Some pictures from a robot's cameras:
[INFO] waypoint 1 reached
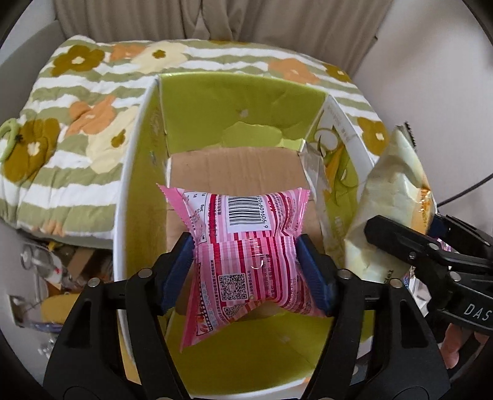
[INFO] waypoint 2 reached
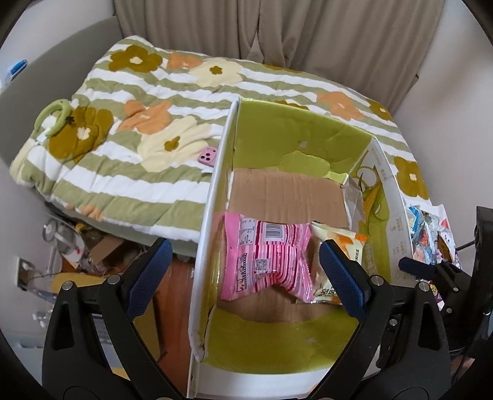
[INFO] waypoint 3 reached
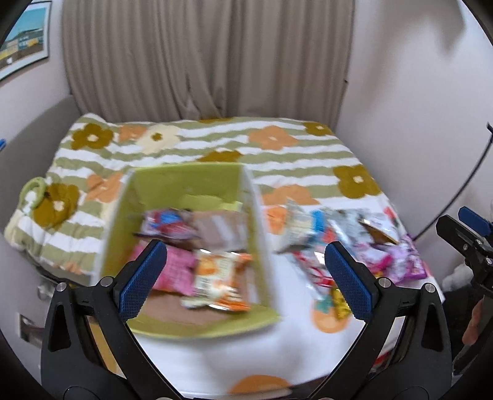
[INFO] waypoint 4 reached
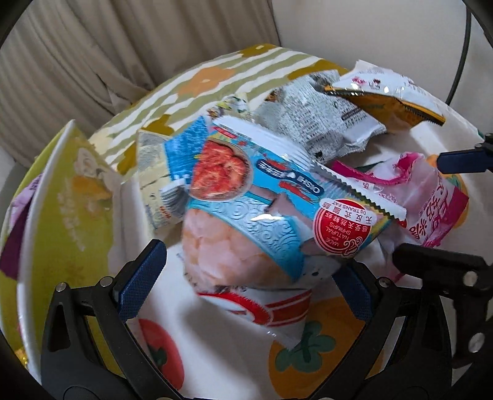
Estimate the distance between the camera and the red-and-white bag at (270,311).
0.080 meters.
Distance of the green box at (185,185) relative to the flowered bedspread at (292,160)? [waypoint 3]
0.692 meters.
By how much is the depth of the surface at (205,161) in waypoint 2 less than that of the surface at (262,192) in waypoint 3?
0.213 meters.
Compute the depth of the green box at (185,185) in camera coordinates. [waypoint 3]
0.417 meters.
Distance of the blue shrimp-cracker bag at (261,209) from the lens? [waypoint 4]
0.076 meters.
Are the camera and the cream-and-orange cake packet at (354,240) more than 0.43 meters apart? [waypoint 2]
No.
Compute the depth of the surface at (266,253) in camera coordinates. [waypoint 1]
0.098 meters.
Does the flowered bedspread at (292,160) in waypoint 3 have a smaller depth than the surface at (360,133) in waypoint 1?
No.
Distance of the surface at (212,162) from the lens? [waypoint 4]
0.093 meters.
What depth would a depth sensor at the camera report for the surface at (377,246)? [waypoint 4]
0.118 meters.
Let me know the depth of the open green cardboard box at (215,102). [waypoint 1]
0.240 meters.
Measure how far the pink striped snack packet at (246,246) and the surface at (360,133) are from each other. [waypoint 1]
0.882 meters.
